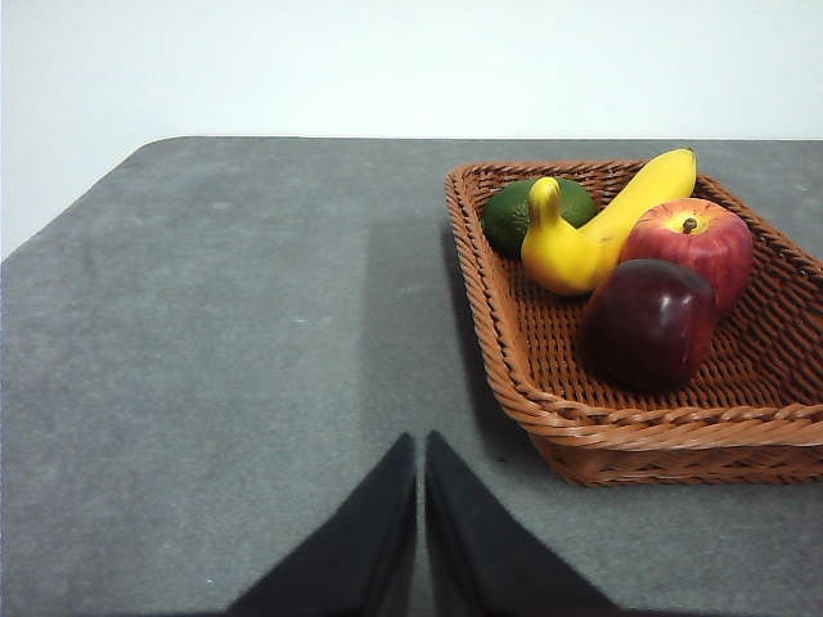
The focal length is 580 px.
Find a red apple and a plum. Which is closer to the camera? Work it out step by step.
Red apple: at (688, 246), depth ~ 31.3 cm
Plum: at (650, 323), depth ~ 27.8 cm
Depths: 27.8 < 31.3
Closer: plum
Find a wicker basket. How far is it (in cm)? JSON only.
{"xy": [515, 373], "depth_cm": 23.1}
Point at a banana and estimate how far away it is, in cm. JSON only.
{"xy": [598, 232], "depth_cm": 36.0}
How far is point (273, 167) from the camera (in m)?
0.613
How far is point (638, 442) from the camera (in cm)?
21.0
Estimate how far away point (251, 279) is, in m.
0.414
